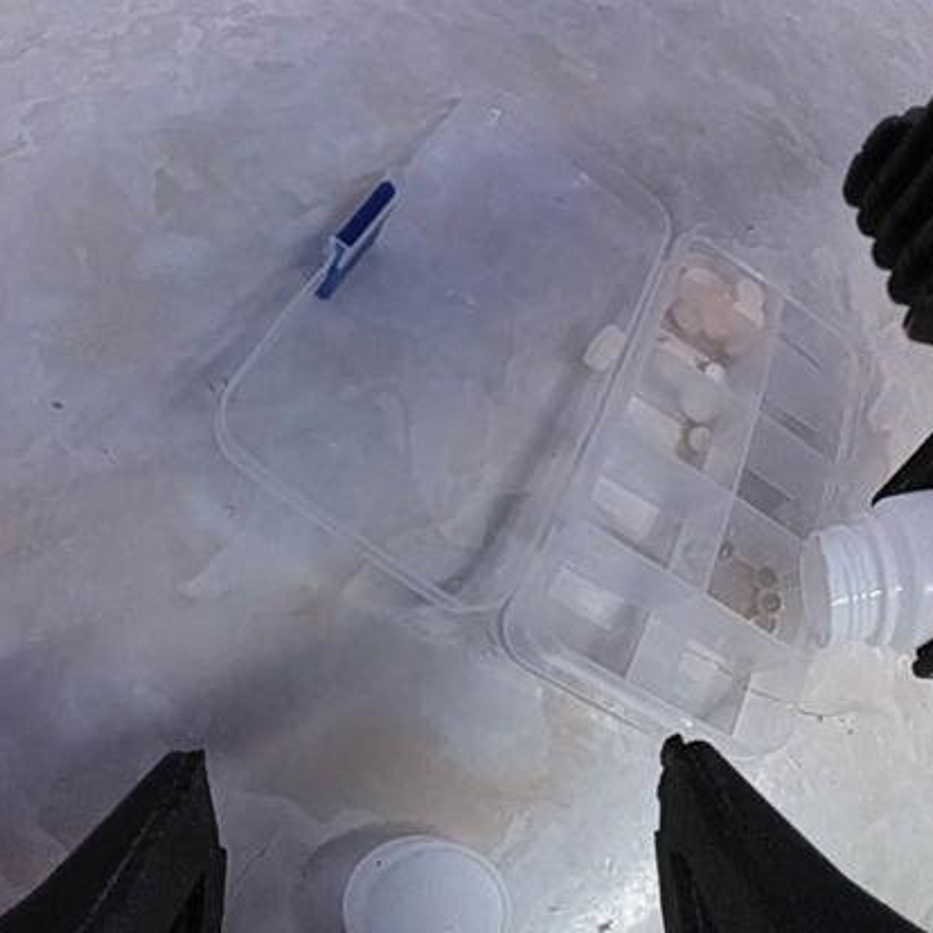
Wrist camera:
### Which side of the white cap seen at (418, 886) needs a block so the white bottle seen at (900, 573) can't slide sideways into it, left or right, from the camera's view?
Right.

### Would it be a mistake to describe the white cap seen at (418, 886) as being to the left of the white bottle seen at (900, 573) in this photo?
No.

